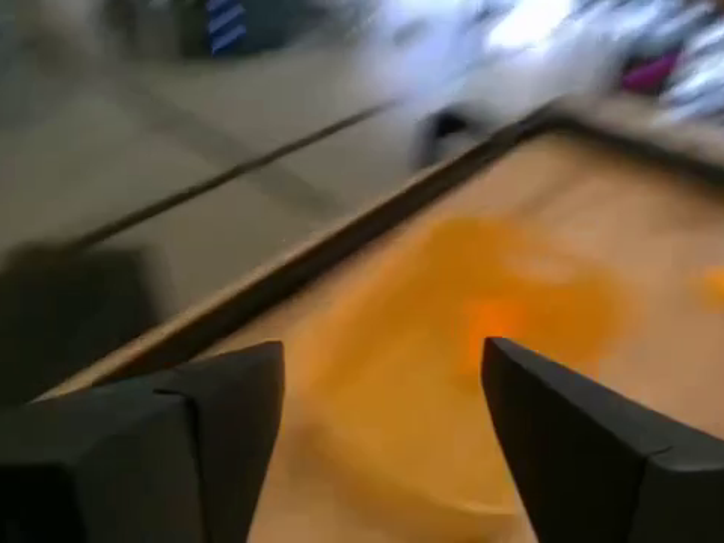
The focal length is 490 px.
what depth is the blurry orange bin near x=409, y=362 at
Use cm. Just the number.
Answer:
35
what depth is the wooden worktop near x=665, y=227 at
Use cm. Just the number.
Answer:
51
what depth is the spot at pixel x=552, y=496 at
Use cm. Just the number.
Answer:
8
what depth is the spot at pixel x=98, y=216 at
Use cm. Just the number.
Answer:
181
